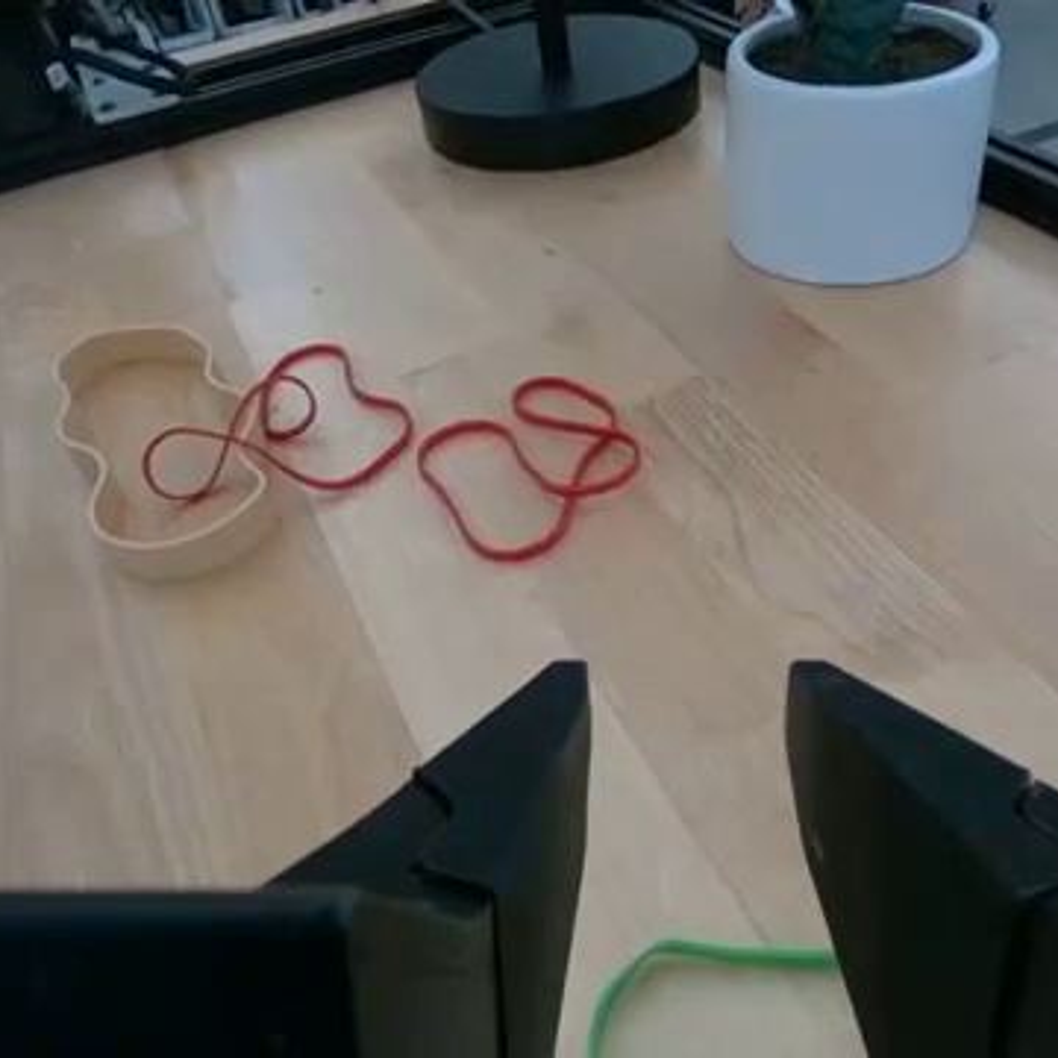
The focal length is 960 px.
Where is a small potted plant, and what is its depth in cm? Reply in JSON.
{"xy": [859, 74], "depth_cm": 34.2}
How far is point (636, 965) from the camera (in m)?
0.19
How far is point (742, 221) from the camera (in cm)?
37.4
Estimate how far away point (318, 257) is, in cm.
42.9
